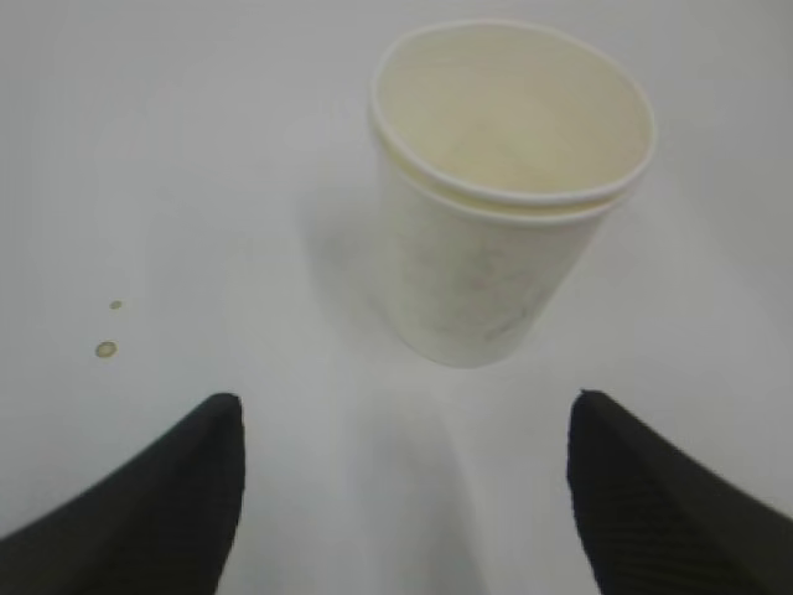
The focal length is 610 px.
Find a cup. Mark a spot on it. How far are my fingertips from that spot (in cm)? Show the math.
Where the fingertips would meet: pixel (407, 438), depth: about 12.0 cm
Cup: pixel (516, 135), depth: about 19.7 cm
Ahead = object depth - fingertip depth = 19.7 - 12.0 = 7.7 cm
Right of the fingertips: about 3.6 cm
Down from the fingertips: about -7.7 cm
Straight-line distance = sqrt(ahead^2 + right^2 + down^2) = sqrt(7.7^2 + 3.6^2 + (-7.7)^2) = 11.5 cm
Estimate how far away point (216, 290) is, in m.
0.214
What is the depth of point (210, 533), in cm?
10.2
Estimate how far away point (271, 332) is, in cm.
20.5
